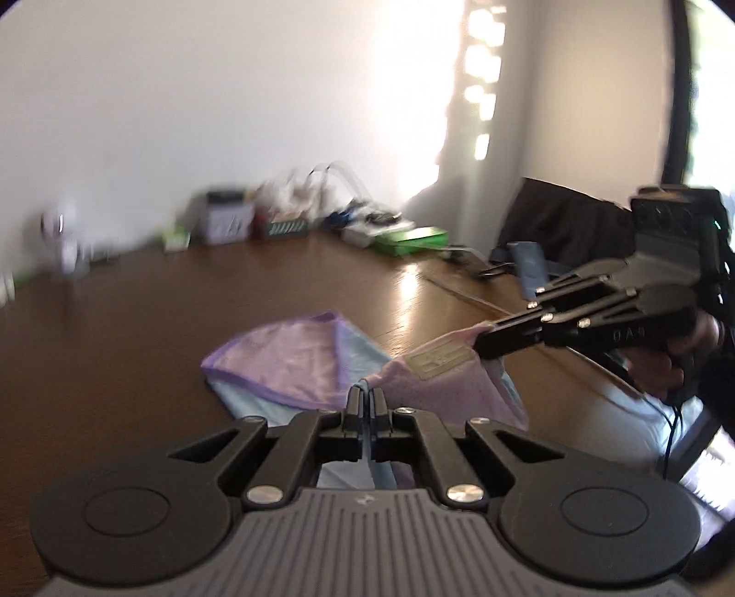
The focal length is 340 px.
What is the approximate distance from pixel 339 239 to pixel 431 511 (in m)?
0.629

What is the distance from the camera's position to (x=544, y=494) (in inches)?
2.16

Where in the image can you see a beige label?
[441, 358]

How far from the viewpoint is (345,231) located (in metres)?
0.659

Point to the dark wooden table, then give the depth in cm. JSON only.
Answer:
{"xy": [115, 349], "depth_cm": 28.1}

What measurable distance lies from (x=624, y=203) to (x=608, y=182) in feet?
0.303

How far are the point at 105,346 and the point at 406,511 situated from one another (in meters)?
0.361

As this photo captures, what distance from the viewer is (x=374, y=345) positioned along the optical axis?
34.7 cm

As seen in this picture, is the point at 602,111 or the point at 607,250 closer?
the point at 607,250

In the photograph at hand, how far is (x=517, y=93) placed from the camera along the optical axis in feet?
3.372

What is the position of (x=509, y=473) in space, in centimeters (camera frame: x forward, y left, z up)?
(6.5, -3.1, -3.6)

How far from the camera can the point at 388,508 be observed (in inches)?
2.13

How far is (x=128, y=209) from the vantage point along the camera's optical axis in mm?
514

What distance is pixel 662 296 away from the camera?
0.479 feet

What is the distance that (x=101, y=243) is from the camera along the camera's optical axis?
0.477 m

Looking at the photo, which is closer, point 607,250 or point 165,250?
point 165,250

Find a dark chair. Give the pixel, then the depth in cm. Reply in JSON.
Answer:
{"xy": [565, 230], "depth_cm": 82.9}

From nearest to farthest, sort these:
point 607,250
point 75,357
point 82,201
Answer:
point 75,357, point 82,201, point 607,250

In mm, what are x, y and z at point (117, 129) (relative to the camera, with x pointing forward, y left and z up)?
(432, 455, 325)

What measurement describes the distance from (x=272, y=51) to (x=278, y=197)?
328 millimetres
